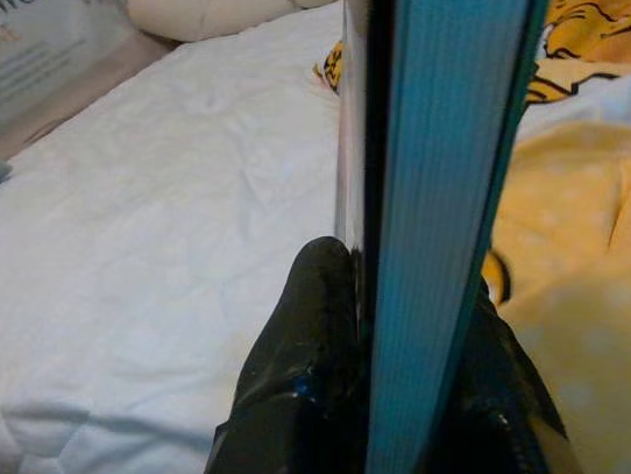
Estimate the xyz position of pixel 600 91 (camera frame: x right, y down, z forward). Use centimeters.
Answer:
(20.7, -10.6, 32.9)

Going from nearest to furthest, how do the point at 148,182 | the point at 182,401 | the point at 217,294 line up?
the point at 182,401
the point at 217,294
the point at 148,182

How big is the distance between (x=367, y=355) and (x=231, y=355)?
0.284 m

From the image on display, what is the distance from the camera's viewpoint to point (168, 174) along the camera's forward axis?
2.052 feet

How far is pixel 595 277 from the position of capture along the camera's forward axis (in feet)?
0.702

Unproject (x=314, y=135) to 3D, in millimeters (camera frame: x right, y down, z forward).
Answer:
(-1, -119, 551)

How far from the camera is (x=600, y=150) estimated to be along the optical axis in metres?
0.290

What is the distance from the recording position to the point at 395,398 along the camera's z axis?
6.1 cm

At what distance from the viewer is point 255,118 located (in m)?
0.667

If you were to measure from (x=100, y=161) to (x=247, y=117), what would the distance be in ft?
0.897

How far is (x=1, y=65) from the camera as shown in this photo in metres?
1.047

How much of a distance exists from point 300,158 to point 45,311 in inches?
11.66

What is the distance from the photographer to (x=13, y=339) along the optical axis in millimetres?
460

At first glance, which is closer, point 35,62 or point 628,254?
point 628,254

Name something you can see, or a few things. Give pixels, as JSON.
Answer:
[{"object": "teal page block", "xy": [454, 122]}]

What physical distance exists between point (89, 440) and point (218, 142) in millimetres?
413

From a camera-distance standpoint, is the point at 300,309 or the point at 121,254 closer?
the point at 300,309

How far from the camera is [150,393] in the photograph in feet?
1.095
